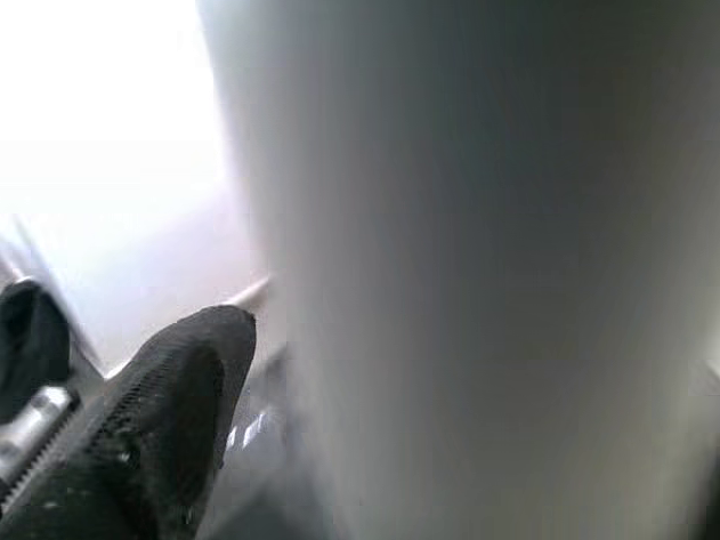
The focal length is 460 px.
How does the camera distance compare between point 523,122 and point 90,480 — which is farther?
point 523,122

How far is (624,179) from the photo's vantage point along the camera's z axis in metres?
0.152

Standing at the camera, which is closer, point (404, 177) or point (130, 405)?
point (130, 405)

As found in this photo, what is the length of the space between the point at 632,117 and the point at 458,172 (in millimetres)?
54

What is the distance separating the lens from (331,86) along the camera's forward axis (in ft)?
0.432

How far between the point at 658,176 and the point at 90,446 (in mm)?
172

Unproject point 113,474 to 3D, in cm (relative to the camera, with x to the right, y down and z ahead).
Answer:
(-3.2, 2.7, 6.0)

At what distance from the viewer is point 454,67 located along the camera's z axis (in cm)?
11.6

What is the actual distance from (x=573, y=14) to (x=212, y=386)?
0.103 meters

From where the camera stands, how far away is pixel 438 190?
0.135 m

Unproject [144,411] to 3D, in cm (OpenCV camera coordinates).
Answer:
(-3.0, 2.0, 6.5)

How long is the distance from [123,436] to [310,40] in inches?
4.28

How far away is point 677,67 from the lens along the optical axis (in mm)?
114

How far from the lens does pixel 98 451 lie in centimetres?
6.0

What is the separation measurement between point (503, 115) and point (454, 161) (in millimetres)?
20

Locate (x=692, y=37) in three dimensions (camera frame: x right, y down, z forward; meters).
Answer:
(0.080, -0.056, 0.110)

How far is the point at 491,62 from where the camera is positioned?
109mm

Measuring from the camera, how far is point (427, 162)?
5.29 inches

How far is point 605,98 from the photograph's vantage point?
136 millimetres

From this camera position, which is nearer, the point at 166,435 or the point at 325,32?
the point at 166,435
